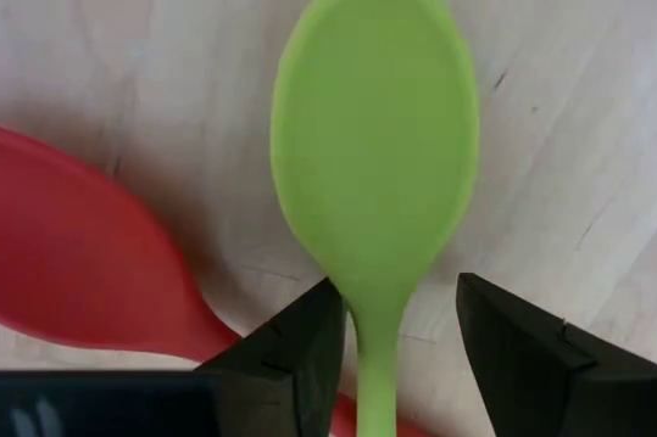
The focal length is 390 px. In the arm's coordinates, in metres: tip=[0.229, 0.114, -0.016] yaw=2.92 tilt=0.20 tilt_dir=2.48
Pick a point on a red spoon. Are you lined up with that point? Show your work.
Red spoon: pixel (81, 280)
Spot straight below the gripper: (398, 289)
Offset right in the image ≈ -0.073 m
Offset up in the image ≈ 0.017 m
Image right, in the arm's axes = (cos(yaw), sin(yaw)) = (cos(2.92), sin(2.92)) = (-0.976, 0.220)
Image up, in the arm's axes = (-sin(yaw), cos(yaw)) = (-0.220, -0.976)
Move = offset right * image right + offset up * image up = -0.073 * (-0.976, 0.220) + 0.017 * (-0.220, -0.976) = (0.068, -0.033) m
New position = tip + move = (0.229, 0.114) + (0.068, -0.033) = (0.297, 0.081) m
Distance to move = sqrt(0.068^2 + (-0.033)^2) = 0.076 m
Lined up (within 0.02 m)? 0.076 >= 0.02, so no
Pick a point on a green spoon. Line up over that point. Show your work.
Green spoon: pixel (376, 110)
Spot straight below the gripper: (398, 289)
Offset right in the image ≈ -0.010 m
Offset up in the image ≈ 0.050 m
Image right, in the arm's axes = (cos(yaw), sin(yaw)) = (cos(2.92), sin(2.92)) = (-0.976, 0.220)
Image up, in the arm's axes = (-sin(yaw), cos(yaw)) = (-0.220, -0.976)
Move = offset right * image right + offset up * image up = -0.010 * (-0.976, 0.220) + 0.050 * (-0.220, -0.976) = (-0.001, -0.051) m
New position = tip + move = (0.229, 0.114) + (-0.001, -0.051) = (0.228, 0.063) m
Distance to move = sqrt((-0.001)^2 + (-0.051)^2) = 0.051 m
Lined up before the move (within 0.02 m)? 0.051 >= 0.02, so no
